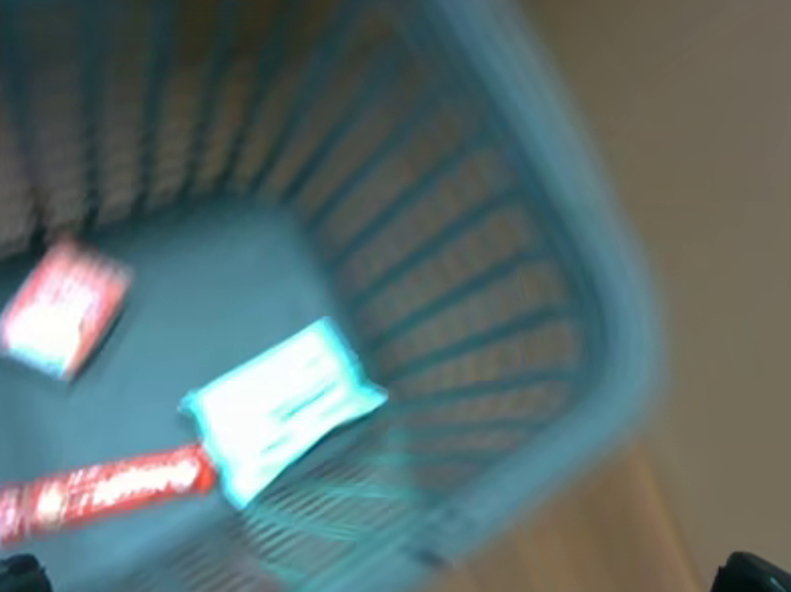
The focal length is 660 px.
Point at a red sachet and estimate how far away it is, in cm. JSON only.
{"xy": [7, 514], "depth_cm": 40.2}
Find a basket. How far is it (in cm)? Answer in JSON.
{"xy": [310, 152], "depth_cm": 46.2}
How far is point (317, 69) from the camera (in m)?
0.407
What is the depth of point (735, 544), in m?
0.629
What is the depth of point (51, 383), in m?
0.430
